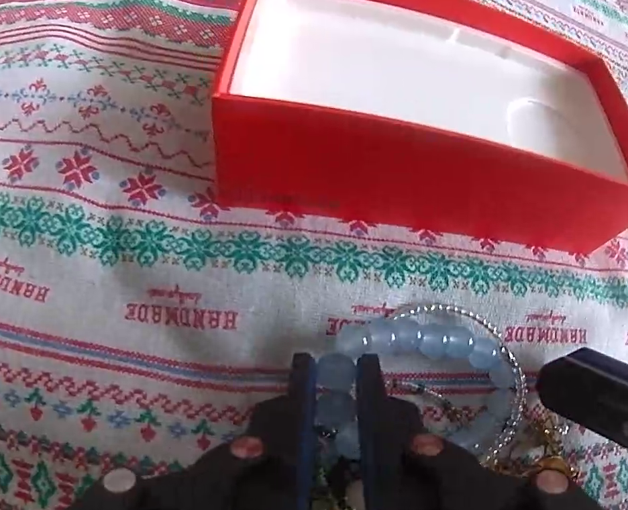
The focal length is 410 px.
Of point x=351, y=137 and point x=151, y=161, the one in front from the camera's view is point x=351, y=137.
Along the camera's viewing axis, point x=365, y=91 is 0.139 meters out.
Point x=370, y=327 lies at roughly 0.130 meters from the camera.
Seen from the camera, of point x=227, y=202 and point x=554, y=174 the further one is point x=227, y=202.
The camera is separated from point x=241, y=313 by 0.132 meters.
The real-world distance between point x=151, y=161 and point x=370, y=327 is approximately 0.105 meters.
